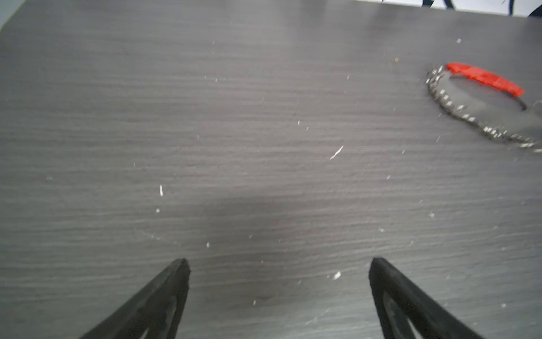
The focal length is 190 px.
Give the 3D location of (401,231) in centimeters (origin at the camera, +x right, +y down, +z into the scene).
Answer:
(12.2, 6.4, 18.8)

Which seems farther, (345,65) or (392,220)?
(345,65)

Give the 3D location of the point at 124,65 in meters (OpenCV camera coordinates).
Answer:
(-0.200, -0.117, 0.245)

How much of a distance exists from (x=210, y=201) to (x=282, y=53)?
229mm

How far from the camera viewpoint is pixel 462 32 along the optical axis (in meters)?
0.37

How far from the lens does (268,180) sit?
0.20 m

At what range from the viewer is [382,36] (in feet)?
1.09

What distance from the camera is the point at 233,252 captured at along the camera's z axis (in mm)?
165

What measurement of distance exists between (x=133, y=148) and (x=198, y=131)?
0.219 feet

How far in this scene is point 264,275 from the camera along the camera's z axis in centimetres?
16.0

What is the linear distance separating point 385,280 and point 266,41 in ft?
1.03

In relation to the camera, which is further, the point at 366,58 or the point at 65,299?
the point at 366,58

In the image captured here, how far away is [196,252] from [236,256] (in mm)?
34

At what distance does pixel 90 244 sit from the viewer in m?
0.16

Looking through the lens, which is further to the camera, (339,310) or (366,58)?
(366,58)

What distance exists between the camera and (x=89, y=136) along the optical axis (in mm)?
199

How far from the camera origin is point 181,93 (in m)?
0.23

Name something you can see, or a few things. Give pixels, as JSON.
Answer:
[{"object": "keyring", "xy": [498, 117]}]
